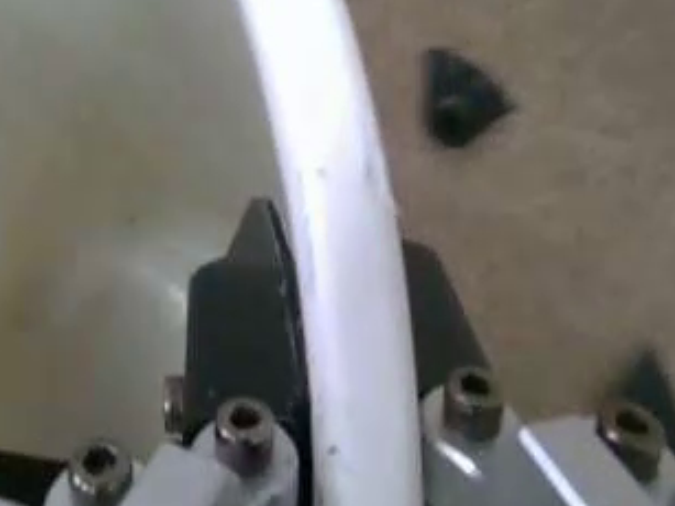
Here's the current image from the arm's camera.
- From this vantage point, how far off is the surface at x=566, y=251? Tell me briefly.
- Close to 15.0 inches.
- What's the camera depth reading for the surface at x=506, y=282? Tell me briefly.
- Looks like 14.9 inches.
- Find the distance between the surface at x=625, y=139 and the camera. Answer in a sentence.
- It's about 15.5 inches away.
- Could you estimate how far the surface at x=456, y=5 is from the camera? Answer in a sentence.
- Its depth is about 16.2 inches.
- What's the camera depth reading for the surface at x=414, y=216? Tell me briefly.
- Estimated at 15.3 inches.
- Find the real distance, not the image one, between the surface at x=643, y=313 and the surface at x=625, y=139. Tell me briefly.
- Just about 2.7 inches.
